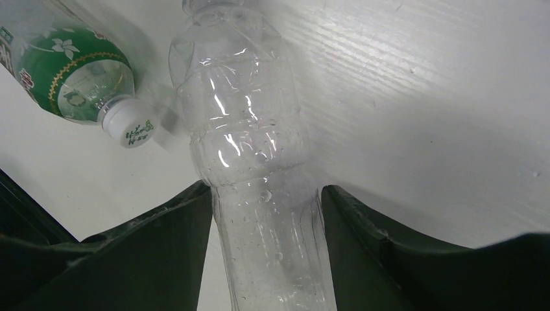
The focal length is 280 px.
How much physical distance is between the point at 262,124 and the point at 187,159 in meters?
0.115

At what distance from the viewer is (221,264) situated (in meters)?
0.218

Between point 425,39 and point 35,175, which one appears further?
point 35,175

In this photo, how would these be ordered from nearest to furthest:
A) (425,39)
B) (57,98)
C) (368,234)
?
(368,234) → (425,39) → (57,98)

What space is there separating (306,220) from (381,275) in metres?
0.061

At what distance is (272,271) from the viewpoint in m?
0.125

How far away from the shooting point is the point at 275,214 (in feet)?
0.399

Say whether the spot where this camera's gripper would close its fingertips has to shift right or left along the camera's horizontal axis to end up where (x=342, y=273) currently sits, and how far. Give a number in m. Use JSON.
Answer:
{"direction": "right", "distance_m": 0.030}

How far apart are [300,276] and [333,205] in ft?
0.122

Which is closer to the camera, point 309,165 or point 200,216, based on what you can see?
point 200,216

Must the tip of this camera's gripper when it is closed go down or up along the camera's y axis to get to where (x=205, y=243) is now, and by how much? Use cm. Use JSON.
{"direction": "down", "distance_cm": 2.4}

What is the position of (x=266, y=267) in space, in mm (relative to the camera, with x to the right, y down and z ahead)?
(-3, 51, 124)

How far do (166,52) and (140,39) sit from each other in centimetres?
2.7

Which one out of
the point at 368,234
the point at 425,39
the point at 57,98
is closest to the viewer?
the point at 368,234

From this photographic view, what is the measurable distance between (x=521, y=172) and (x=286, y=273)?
0.126 m

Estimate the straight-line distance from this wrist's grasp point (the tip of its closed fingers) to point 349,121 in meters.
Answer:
0.063

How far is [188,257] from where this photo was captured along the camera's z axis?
10.5cm

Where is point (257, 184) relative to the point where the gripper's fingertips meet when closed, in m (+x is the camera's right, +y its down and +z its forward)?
(-0.004, -0.005, -0.031)

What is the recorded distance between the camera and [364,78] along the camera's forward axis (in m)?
0.159

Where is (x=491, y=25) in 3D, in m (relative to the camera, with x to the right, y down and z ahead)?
(0.106, -0.062, 0.134)

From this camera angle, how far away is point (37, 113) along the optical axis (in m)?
0.275

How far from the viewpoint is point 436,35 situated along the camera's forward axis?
142 millimetres

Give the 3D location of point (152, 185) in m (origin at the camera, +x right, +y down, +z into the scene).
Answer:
(-0.100, 0.026, 0.232)

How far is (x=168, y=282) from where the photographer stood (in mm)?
86

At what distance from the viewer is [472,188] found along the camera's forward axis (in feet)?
0.482

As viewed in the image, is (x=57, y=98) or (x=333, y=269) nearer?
(x=333, y=269)

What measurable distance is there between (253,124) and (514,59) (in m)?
0.129
